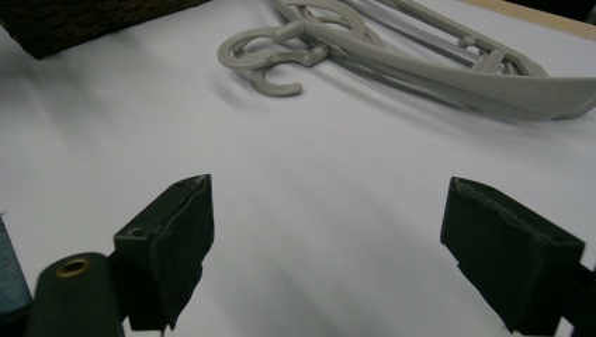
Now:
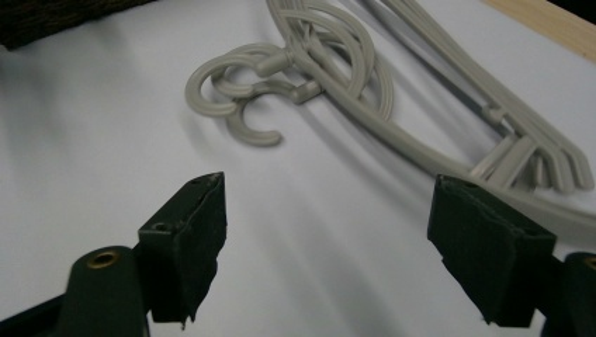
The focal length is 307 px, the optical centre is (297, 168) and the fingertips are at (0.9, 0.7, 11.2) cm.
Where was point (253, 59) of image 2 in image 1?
[271, 30]
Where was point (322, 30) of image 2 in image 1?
[320, 14]
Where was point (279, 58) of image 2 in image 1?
[292, 25]
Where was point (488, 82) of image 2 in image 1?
[457, 23]
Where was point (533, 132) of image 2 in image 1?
[500, 46]
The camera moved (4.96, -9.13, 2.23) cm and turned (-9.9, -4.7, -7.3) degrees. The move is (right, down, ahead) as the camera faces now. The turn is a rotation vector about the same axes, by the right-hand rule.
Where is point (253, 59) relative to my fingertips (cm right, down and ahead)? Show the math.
Match in image 1: (271, 30)
Lens distortion: small
Corrected for the turn = (271, 30) rotated by (9.9, 4.7, 7.3) degrees = (318, -40)
Shift in y = -40 - 59 = -99 px
Pixels from centre = -40 - 168 = -208 px
Depth = (focal length × move down - pixels from centre × move ahead) / shift = (307 × (-9.13) - (-208) × 2.23) / (-99) = (-2802.91 - (-463.84)) / (-99) = -2339.07 / (-99) = 23.6 cm
Right of the camera = (x - centre x) × depth / focal length = (253 - 297) × 23.6 / 307 = -3.4 cm
Down from the camera = (y - centre y) × depth / focal length = (59 - 168) × 23.6 / 307 = -8.4 cm
From the fingertips = (right, down, depth) - fingertips = (-3.4, -8.4, 23.6) - (0.9, 0.7, 11.2) = (-4.3, -9.1, 12.4) cm
Between the fingers? no
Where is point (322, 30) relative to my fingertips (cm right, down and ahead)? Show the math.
Match in image 1: (320, 14)
Lens distortion: small
Corrected for the turn = (320, 14) rotated by (9.9, 4.7, 7.3) degrees = (375, -55)
Shift in y = -55 - 30 = -85 px
Pixels from centre = -55 - 168 = -223 px
Depth = (focal length × move down - pixels from centre × move ahead) / shift = (307 × (-9.13) - (-223) × 2.23) / (-85) = (-2802.91 - (-497.29)) / (-85) = -2305.62 / (-85) = 27.1 cm
Right of the camera = (x - centre x) × depth / focal length = (322 - 297) × 27.1 / 307 = 2.2 cm
Down from the camera = (y - centre y) × depth / focal length = (30 - 168) × 27.1 / 307 = -12.2 cm
From the fingertips = (right, down, depth) - fingertips = (2.2, -12.2, 27.1) - (0.9, 0.7, 11.2) = (1.3, -12.9, 15.9) cm
Between the fingers? no
